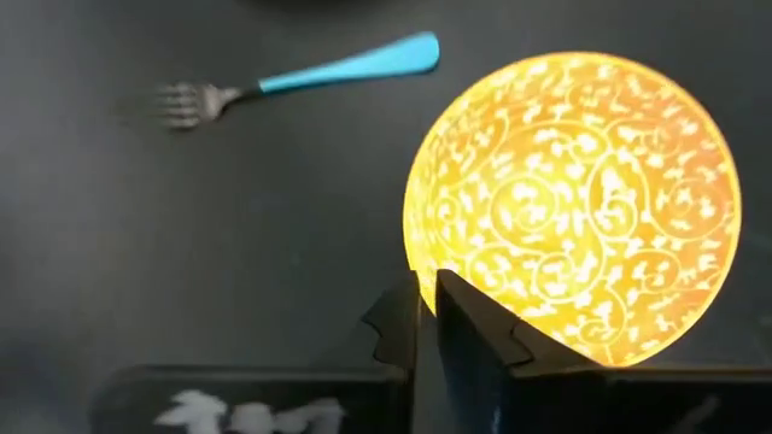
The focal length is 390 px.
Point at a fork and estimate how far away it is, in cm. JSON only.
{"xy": [194, 103], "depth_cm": 22.2}
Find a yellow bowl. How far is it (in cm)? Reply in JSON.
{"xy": [572, 194], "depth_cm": 18.3}
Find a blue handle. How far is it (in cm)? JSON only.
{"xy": [408, 56], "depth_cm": 20.3}
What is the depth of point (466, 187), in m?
0.19
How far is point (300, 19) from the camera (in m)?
0.21
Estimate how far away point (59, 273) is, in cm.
23.8
